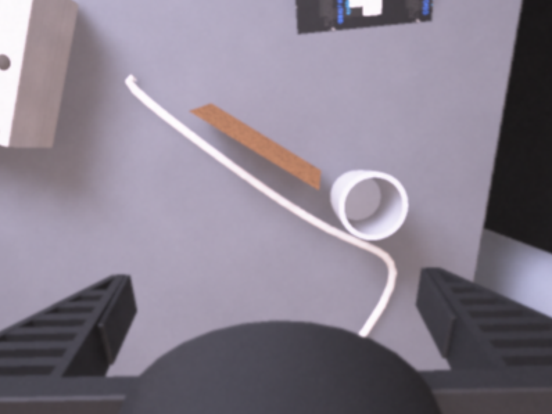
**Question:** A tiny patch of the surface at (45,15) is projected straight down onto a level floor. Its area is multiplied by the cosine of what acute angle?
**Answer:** About 90°

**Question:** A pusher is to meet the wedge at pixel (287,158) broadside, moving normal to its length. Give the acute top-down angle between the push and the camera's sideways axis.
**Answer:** About 62°

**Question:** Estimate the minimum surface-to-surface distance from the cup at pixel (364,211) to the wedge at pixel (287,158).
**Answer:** About 14 millimeters

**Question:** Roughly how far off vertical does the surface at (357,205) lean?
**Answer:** About 90°

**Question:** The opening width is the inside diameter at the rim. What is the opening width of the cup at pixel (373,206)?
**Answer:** About 40 millimeters

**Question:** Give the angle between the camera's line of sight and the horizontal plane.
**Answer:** About 83°

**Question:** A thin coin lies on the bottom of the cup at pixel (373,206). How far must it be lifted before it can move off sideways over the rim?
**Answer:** About 61 millimeters

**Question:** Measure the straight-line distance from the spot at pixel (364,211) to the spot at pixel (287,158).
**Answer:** About 78 millimeters

